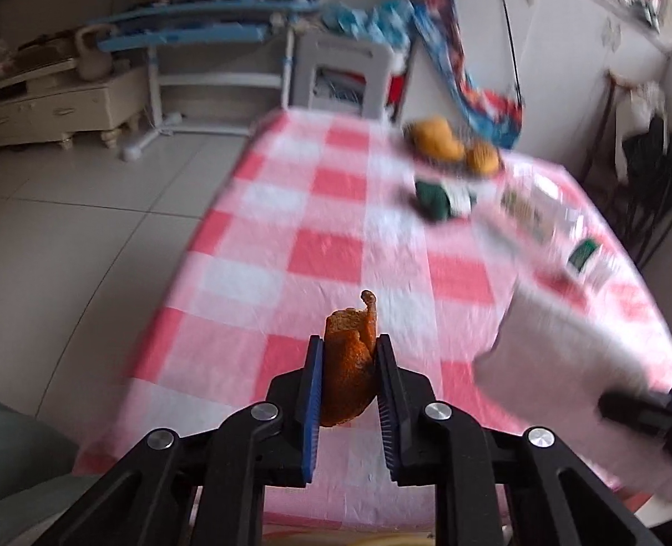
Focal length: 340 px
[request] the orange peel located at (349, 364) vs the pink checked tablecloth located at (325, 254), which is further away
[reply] pink checked tablecloth
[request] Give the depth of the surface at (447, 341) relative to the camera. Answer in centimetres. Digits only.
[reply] 22.5
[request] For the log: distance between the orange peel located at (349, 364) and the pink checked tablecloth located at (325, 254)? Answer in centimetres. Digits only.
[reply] 16.5
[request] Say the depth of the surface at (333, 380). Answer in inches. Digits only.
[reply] 4.3
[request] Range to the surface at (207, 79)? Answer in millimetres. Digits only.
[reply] 1146
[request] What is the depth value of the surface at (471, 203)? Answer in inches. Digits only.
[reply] 13.0
